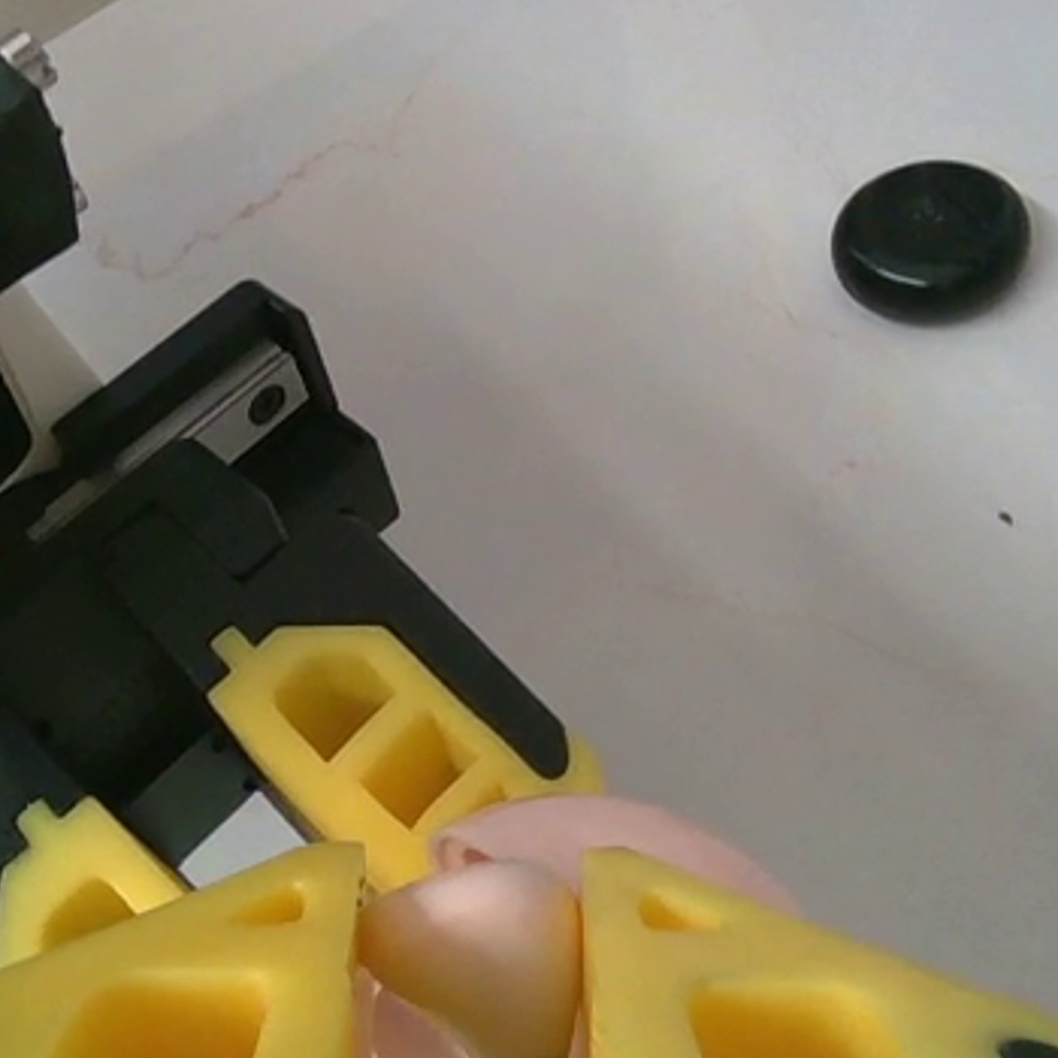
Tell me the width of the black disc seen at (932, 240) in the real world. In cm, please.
4.8 cm.
